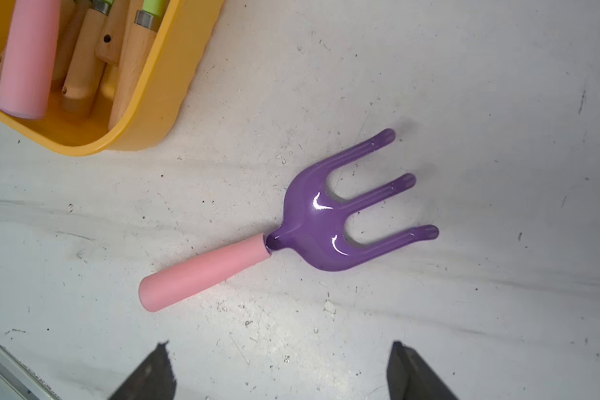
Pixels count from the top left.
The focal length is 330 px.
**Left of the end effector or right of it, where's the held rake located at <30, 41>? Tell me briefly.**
Left, no doubt.

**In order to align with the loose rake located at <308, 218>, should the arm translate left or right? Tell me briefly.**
My answer: right.

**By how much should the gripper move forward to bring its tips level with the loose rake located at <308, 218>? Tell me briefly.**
The loose rake located at <308, 218>: 12.9 centimetres.

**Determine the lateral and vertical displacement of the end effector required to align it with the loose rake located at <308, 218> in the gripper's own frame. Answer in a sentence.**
It's 1.6 centimetres to the right and 3.5 centimetres down in the gripper's frame.

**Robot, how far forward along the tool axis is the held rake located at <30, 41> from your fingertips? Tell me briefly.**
Something like 15.0 centimetres.

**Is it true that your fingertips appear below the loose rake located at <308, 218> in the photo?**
Yes.

